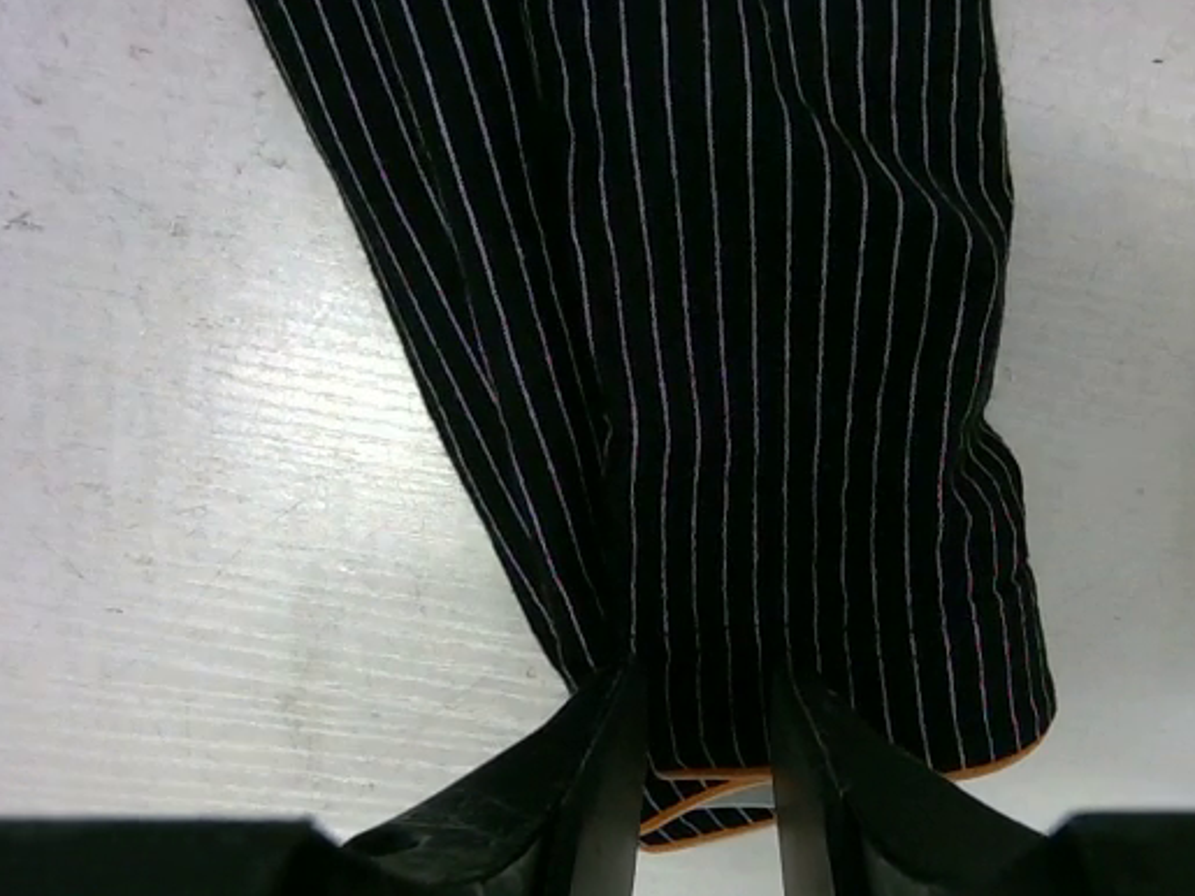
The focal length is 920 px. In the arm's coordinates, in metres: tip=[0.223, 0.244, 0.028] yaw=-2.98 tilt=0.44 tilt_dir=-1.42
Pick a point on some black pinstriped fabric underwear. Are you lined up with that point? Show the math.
Black pinstriped fabric underwear: at (685, 235)
Going straight down, the gripper lands at: (692, 660)
Offset right in the image ≈ -0.001 m
Offset up in the image ≈ 0.065 m
Image right, in the arm's axes = (cos(yaw), sin(yaw)) = (cos(-2.98), sin(-2.98)) = (-0.987, -0.161)
Image up, in the arm's axes = (-sin(yaw), cos(yaw)) = (0.161, -0.987)
Move = offset right × image right + offset up × image up = -0.001 × (-0.987, -0.161) + 0.065 × (0.161, -0.987) = (0.011, -0.064) m
Target = tip + move = (0.223, 0.244) + (0.011, -0.064) = (0.234, 0.180) m
Length of the move = √(0.011² + (-0.064)²) = 0.065 m
Lined up (within 0.02 m)? 0.065 ≥ 0.02, so no
